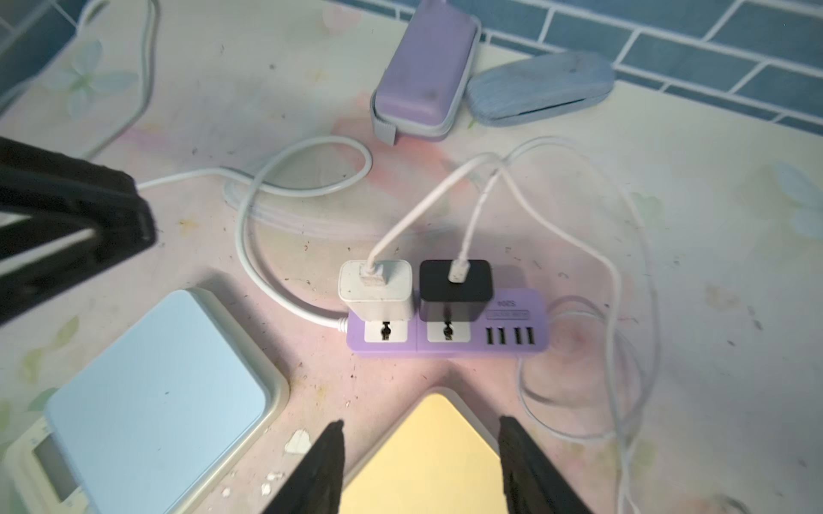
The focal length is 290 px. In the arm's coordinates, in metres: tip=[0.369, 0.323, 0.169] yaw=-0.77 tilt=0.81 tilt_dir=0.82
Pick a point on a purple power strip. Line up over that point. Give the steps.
Purple power strip: pixel (510, 330)
Where the gripper would land: (420, 402)
Error right in the image ≈ 0.071 m
Error up in the image ≈ 0.048 m
Image right, in the arm's axes = (cos(yaw), sin(yaw)) = (cos(-0.77), sin(-0.77)) = (0.718, -0.696)
Image up, in the arm's axes = (-sin(yaw), cos(yaw)) = (0.696, 0.718)
Move = error right × image right + error up × image up = 0.071 × (0.718, -0.696) + 0.048 × (0.696, 0.718) = (0.084, -0.015) m
Goal = tip + move = (0.369, 0.323) + (0.084, -0.015) = (0.453, 0.308) m
Distance to move = √(0.084² + (-0.015)²) = 0.085 m
Already lined up (within 0.02 m)? 0.085 ≥ 0.02, so no
